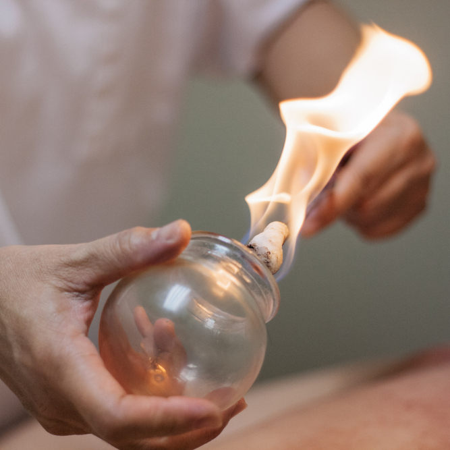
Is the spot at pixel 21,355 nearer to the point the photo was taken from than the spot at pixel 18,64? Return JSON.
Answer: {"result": true}
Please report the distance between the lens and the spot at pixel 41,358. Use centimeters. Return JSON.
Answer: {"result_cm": 37}
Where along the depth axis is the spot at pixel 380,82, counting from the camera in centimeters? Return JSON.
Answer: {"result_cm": 54}
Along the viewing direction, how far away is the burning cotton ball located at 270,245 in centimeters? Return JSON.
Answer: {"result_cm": 39}
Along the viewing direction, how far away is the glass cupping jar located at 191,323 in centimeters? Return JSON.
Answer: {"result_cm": 35}
